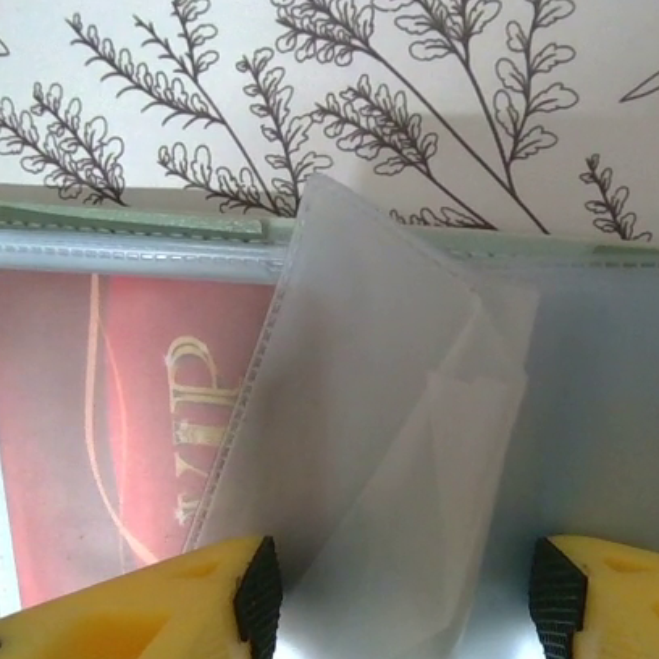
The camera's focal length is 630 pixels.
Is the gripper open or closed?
Open

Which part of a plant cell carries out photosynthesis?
The chloroplast

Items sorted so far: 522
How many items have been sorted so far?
522 items

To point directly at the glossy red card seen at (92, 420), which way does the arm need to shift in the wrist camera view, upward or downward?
up

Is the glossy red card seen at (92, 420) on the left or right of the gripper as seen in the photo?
left

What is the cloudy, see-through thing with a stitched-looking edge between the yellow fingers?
A translucent plastic sleeve or flap

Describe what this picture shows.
Two yellow gripper fingers with black tips are spread over a cloudy plastic sleeve, with a red item bearing gold lettering on the left and a white surface printed with dark leafy branches behind.

